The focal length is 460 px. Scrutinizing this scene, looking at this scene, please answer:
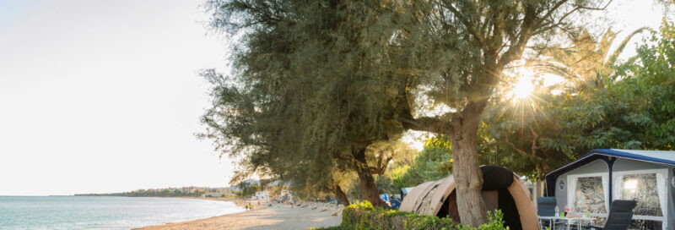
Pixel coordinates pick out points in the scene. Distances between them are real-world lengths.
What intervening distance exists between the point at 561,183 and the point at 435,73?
8.72 metres

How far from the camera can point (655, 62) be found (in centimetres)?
1633

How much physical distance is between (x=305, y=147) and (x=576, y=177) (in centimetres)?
837

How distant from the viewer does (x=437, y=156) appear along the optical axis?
4156 cm

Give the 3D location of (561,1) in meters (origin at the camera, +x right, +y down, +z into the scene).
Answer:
(4.37, -2.21, 8.88)

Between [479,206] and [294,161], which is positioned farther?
[294,161]

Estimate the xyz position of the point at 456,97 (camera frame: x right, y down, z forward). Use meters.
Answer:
(2.32, -0.34, 8.90)

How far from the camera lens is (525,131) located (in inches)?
654

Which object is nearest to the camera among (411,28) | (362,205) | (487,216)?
(411,28)

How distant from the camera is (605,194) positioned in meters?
12.4

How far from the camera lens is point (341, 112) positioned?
32.8 feet

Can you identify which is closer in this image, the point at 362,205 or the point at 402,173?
the point at 362,205

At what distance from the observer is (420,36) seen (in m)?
7.89

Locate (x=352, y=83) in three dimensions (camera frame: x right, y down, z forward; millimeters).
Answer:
(303, -650, 9352)

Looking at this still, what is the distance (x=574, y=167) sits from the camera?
1362 cm

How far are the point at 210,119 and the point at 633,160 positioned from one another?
12612 mm

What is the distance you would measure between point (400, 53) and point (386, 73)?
514mm

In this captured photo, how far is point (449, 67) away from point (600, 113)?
978 cm

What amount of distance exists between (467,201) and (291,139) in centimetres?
462

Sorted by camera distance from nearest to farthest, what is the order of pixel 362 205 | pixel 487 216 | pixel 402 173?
pixel 487 216
pixel 362 205
pixel 402 173

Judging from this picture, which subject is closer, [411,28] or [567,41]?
[411,28]

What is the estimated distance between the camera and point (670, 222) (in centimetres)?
1073

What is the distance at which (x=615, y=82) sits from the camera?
1872cm
